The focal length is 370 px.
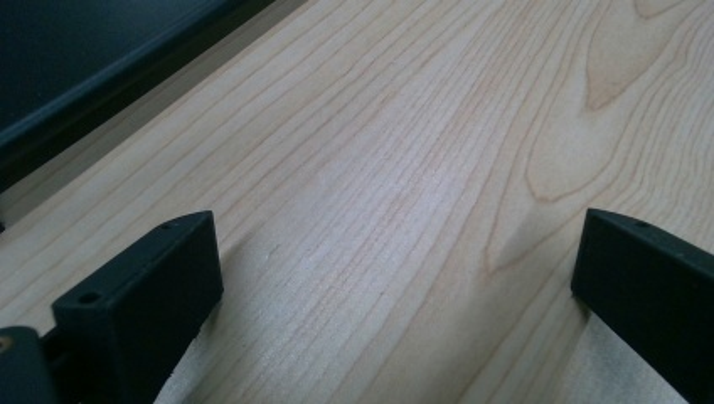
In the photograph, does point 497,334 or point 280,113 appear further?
point 280,113

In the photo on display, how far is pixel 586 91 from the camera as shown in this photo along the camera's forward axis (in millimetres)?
172

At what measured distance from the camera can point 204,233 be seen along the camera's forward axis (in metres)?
0.088

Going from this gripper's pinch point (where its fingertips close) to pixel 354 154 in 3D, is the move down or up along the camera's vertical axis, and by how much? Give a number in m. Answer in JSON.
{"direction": "up", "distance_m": 0.028}

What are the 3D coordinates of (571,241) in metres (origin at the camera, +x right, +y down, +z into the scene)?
(0.082, 0.015, 0.139)

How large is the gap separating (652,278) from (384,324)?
7.7 centimetres

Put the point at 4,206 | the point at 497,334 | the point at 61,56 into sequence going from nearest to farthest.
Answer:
the point at 497,334 < the point at 4,206 < the point at 61,56

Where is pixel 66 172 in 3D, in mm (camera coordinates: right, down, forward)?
(-123, -13, 153)

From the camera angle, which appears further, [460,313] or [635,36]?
[635,36]

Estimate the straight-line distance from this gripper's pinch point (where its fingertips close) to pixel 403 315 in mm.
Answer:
35

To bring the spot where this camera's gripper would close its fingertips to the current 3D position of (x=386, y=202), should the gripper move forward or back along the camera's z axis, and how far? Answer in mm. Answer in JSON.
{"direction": "forward", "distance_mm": 33}

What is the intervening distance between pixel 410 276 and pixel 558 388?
58 millimetres

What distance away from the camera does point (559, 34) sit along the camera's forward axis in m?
0.190

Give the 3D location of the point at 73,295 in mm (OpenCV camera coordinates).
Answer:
(-48, 16, 61)

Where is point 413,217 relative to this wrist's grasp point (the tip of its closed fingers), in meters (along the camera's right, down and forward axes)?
(0.012, -0.001, 0.030)

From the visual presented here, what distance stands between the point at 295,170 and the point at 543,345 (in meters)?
0.112

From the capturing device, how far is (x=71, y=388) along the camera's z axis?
5.8 cm

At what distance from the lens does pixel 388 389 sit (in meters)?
0.117

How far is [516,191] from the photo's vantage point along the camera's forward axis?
0.148m

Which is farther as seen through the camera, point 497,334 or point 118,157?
point 118,157

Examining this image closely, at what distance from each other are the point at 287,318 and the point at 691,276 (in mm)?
108

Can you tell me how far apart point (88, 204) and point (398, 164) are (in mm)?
127

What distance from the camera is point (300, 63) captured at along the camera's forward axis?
0.181 m

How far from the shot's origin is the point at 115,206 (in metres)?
0.146

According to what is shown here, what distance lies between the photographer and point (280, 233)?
0.141m

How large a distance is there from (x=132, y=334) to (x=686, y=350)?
10.2 cm

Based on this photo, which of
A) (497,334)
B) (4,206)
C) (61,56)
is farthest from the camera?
(61,56)
